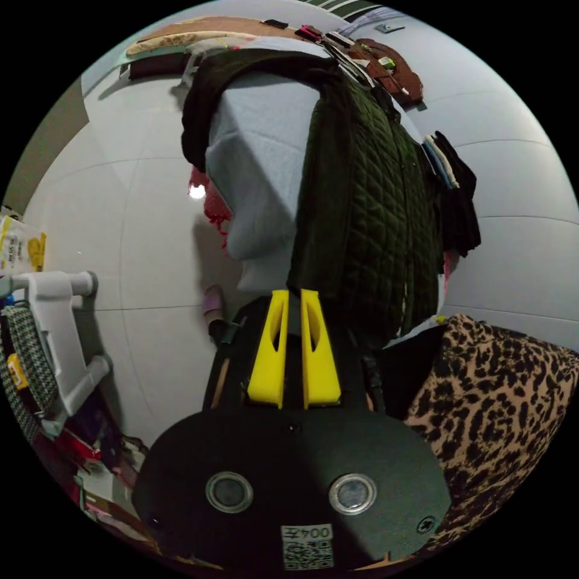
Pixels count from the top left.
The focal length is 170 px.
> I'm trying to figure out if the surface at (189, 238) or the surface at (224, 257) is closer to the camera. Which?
the surface at (189, 238)
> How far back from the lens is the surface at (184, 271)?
roughly 74.2 centimeters
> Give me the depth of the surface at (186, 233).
roughly 72.3 centimeters
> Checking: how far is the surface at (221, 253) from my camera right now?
roughly 83.4 centimeters
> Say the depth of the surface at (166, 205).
roughly 63.7 centimeters
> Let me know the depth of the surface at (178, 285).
roughly 73.3 centimeters
